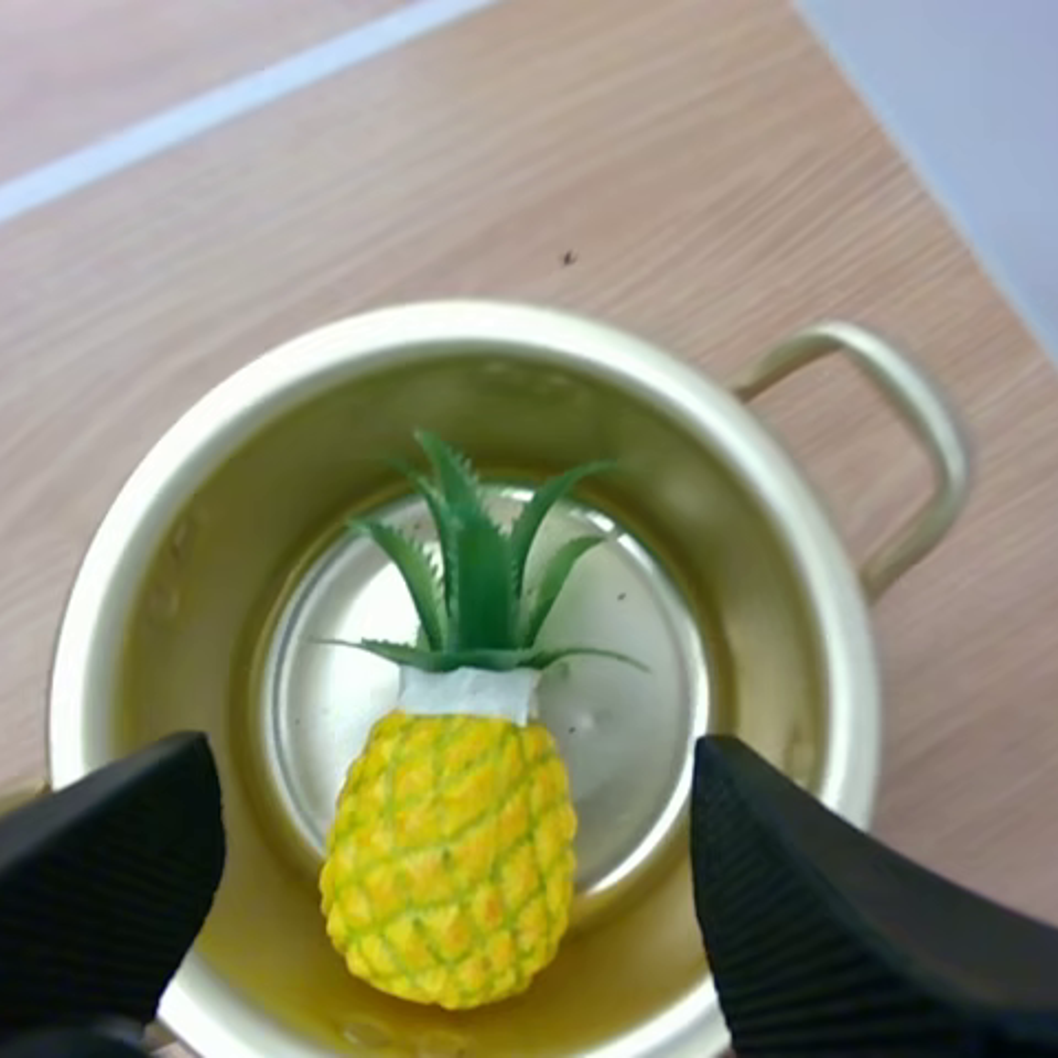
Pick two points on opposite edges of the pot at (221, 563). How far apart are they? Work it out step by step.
Real span ~ 16.4 cm
Edge pixels: (51, 679), (878, 679)
Span in the image = 878 - 51 = 827 px
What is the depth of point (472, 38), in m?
0.29
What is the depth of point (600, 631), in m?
0.24
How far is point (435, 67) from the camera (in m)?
0.29
